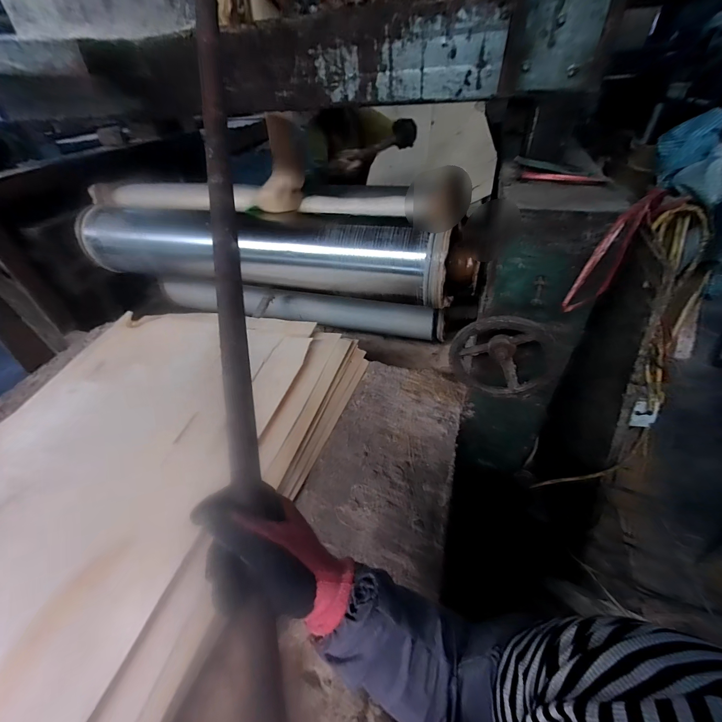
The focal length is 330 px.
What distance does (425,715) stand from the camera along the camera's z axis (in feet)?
0.900

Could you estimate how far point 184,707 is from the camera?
0.413 meters

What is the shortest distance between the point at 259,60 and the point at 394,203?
412 millimetres

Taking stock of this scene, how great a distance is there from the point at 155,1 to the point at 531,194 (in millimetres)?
886

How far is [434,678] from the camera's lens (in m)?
0.280

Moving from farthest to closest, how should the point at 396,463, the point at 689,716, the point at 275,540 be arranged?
the point at 396,463, the point at 275,540, the point at 689,716

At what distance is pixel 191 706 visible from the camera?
414mm

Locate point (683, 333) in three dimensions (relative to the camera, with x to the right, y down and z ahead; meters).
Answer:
(0.589, -0.051, 0.602)

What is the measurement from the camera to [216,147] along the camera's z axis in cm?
35.1

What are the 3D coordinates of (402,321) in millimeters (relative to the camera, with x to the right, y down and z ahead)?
(140, -135, 1124)

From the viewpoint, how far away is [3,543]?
1.735 ft

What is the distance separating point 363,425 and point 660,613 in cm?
126.1

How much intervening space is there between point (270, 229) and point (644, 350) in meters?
0.785

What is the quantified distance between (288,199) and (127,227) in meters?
0.533

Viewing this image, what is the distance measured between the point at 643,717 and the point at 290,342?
0.813m

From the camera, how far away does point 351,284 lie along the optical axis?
83.2cm

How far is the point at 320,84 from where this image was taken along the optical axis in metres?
0.557

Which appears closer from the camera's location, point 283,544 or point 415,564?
point 283,544

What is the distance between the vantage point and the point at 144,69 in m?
0.628

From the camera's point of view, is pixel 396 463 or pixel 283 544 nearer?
pixel 283 544

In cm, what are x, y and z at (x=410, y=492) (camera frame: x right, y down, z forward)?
(9.3, 24.6, 61.6)

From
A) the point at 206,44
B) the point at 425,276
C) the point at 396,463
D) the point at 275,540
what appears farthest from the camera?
the point at 425,276

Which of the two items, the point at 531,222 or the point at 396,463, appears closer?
the point at 531,222
